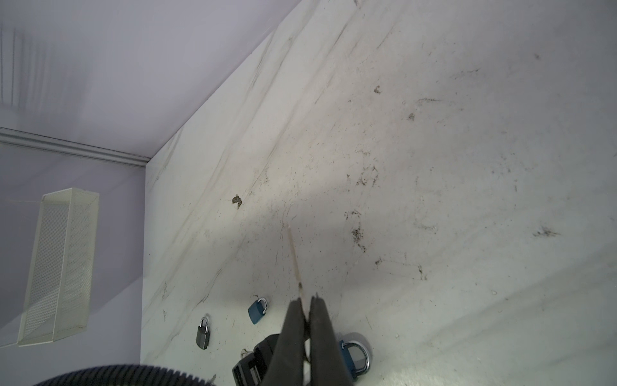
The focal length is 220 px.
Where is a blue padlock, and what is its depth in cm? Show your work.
Pixel: (258, 308)
Edges: (250, 318), (266, 301)
Size in pixels = sqrt((266 - 250)^2 + (318 - 301)^2) = 23 px
Real size: about 3.6 cm
Distance = focal length * real size / size in pixels = 220 * 3.6 / 23 = 34.4 cm
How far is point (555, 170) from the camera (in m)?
0.17
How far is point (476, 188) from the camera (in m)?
0.20
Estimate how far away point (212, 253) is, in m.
0.46
